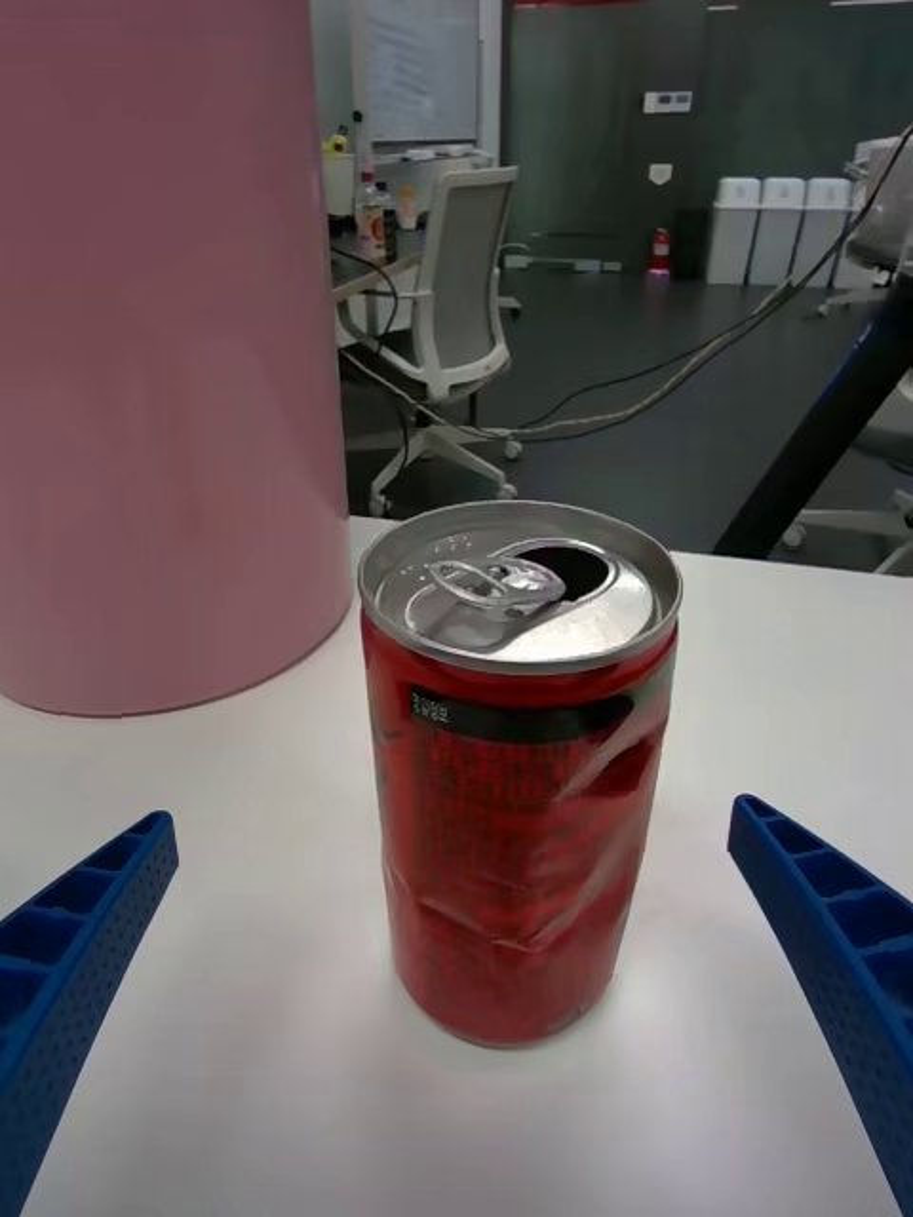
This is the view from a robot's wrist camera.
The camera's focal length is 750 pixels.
Input: I need to know which of the pink bin and the can is farther from the camera.
(A) the can
(B) the pink bin
Output: B
Input: How much length does the can have?
(A) 4 inches
(B) 3 inches
Output: A
Input: would the can be more than 3 inches across
(A) Yes
(B) No
Output: B
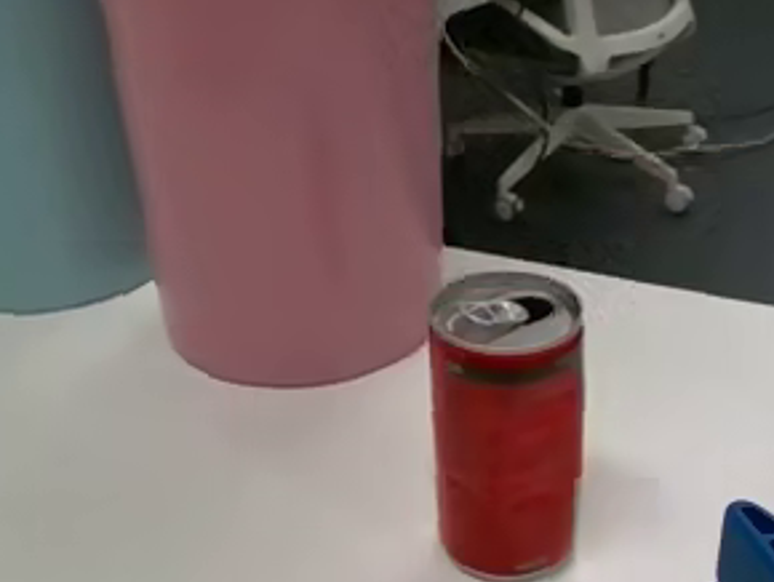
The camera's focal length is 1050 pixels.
Input: I need to know which of the pink bin and the small red aluminum can is farther from the camera.
(A) the pink bin
(B) the small red aluminum can
Output: A
Input: How much length does the small red aluminum can have?
(A) 4 inches
(B) 7 inches
(C) 12 inches
(D) 3 inches
Output: A
Input: would the small red aluminum can be more than 1 inch across
(A) No
(B) Yes
Output: B
